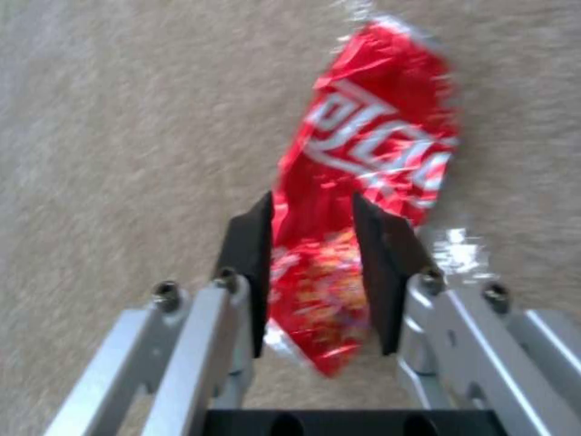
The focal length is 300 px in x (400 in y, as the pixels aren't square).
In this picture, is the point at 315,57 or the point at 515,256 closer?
the point at 515,256

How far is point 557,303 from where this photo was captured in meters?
0.14

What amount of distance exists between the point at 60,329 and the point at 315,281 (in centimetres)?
27.0

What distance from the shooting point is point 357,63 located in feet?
0.50

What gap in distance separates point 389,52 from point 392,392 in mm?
136

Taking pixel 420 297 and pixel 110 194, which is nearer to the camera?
pixel 420 297

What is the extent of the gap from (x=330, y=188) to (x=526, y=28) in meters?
0.12

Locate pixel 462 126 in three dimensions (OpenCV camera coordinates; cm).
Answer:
(9.6, -3.9, 16.4)

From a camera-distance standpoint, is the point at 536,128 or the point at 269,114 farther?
the point at 269,114

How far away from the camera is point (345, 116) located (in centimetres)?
15.8

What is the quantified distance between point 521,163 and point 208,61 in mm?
223

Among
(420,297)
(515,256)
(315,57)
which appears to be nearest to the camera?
(420,297)

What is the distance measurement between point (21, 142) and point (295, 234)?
1.235ft

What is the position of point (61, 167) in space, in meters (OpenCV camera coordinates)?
(-0.239, -0.040, 0.307)

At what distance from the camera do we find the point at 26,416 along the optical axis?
27.9 cm

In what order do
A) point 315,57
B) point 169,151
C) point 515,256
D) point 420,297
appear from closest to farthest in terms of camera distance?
1. point 420,297
2. point 515,256
3. point 315,57
4. point 169,151

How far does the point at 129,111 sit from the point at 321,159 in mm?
211

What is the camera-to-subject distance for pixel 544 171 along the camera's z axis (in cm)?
14.7

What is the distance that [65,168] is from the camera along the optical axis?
305mm

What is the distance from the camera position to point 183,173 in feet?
0.79

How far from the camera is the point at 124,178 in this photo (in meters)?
0.27

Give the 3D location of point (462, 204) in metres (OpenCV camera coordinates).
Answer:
(0.093, -0.005, 0.159)

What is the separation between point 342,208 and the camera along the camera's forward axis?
0.15 metres
